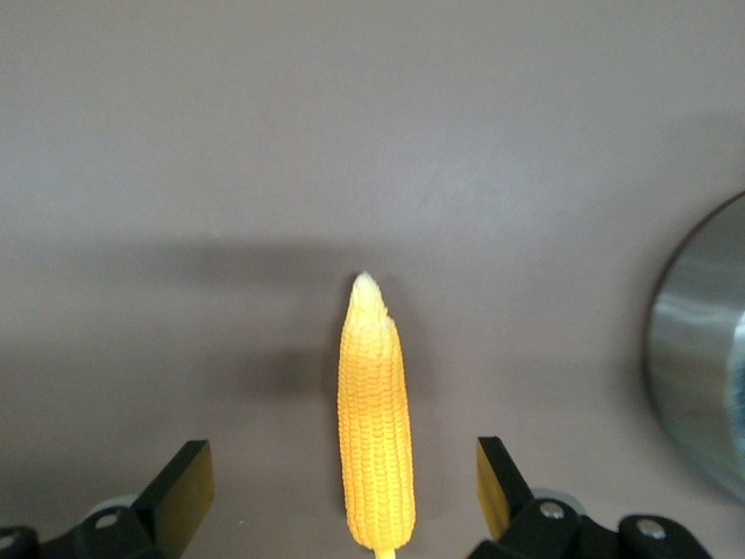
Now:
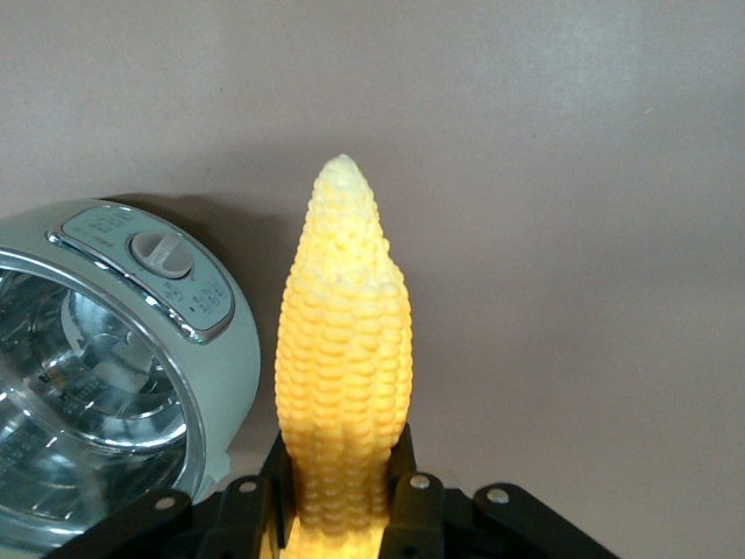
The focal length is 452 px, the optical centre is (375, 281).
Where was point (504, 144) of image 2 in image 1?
[49, 252]
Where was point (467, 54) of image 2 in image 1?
[4, 155]
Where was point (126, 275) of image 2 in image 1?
out of view
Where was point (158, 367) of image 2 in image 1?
out of view
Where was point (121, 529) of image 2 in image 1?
on the gripper
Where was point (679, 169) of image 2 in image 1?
[233, 300]
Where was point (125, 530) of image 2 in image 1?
on the gripper
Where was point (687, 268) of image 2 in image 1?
[256, 410]
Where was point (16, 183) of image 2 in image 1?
out of view
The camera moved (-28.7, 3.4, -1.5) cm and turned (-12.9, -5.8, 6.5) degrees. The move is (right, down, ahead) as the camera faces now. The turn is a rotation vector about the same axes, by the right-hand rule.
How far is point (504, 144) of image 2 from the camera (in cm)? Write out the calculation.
In image 1: (49, 252)
Lens distortion: small
Corrected for the turn = (49, 252) rotated by (12.9, 5.8, -6.5) degrees = (99, 186)
Disparity in x = 99 - 504 = -405 px
Pixels from centre = 99 - 375 = -276 px
Depth = (focal length × move right - pixels from centre × move ahead) / disparity = (452 × (-28.7) - (-276) × (-1.5)) / (-405) = (-12972.4 - 414) / (-405) = -13386.4 / (-405) = 33.1 cm
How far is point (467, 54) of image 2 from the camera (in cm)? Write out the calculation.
In image 1: (4, 155)
Lens distortion: small
Corrected for the turn = (4, 155) rotated by (12.9, 5.8, -6.5) degrees = (33, 94)
Disparity in x = 33 - 467 = -434 px
Pixels from centre = 33 - 375 = -342 px
Depth = (focal length × move right - pixels from centre × move ahead) / disparity = (452 × (-28.7) - (-342) × (-1.5)) / (-434) = (-12972.4 - 513) / (-434) = -13485.4 / (-434) = 31.1 cm
